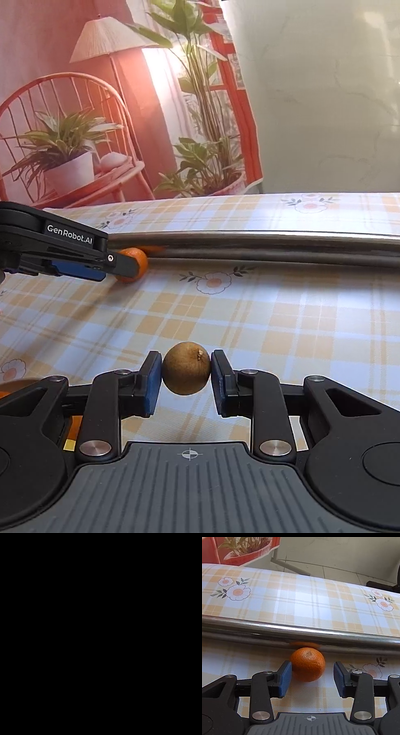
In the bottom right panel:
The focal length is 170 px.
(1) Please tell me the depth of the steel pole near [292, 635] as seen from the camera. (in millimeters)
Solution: I'd say 189 millimeters.
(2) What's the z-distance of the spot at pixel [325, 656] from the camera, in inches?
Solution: 8.2 inches, roughly.
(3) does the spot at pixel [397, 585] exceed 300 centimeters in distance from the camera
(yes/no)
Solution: No
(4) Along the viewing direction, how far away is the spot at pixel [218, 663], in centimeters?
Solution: Approximately 17.7 centimeters.
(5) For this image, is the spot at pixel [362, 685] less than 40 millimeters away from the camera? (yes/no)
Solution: No
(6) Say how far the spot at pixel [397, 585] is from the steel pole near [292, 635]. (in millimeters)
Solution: About 1250 millimeters, straight-line.
